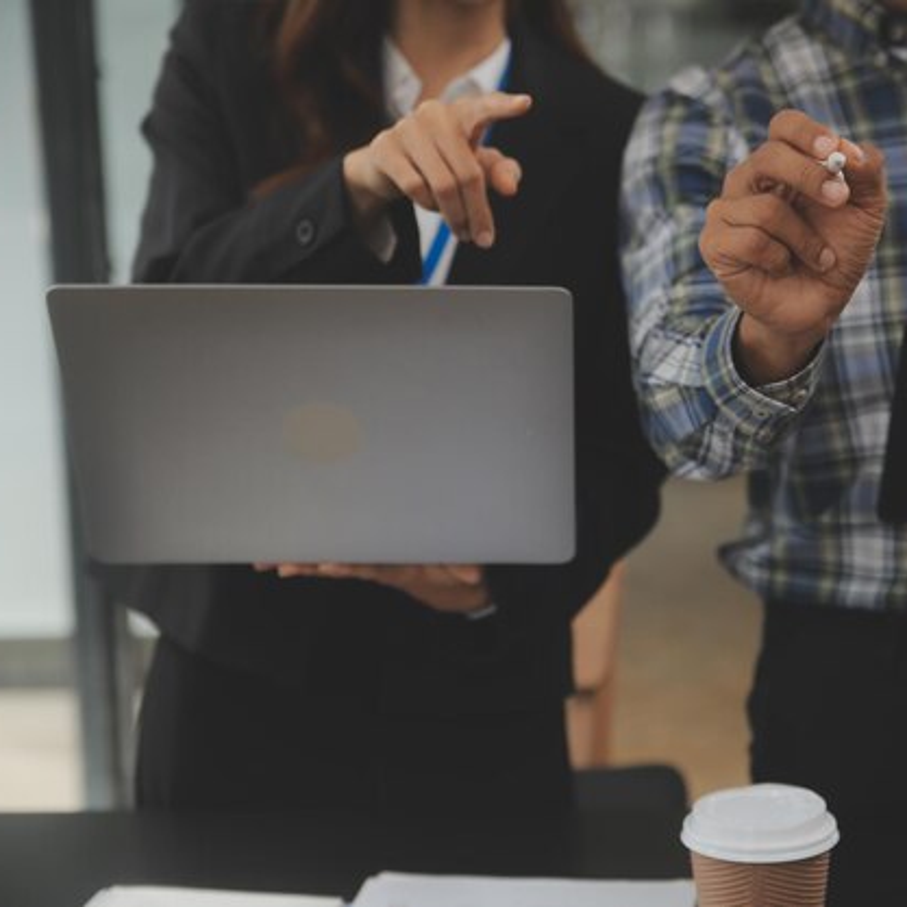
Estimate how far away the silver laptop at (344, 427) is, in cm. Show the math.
Edge pixels: (63, 417), (573, 417)
Physical span ≈ 36.3 cm
Span in pixels = 573 − 63 = 510 px
Focal length ≈ 1600 px
Depth = focal length × physical span ÷ span in pixels = 1600 × 36.3 ÷ 510 = 113.9 cm
